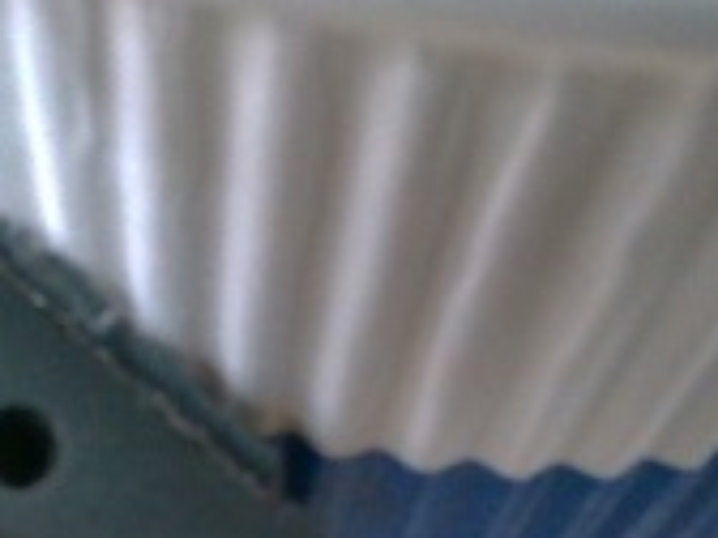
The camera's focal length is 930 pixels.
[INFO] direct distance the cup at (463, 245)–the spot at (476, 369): 0.8 cm
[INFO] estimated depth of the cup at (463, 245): 4.0 cm
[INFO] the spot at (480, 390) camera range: 4.6 cm
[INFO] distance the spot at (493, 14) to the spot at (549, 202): 0.9 cm
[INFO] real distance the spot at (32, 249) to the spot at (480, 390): 2.3 cm
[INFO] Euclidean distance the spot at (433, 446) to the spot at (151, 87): 2.4 cm
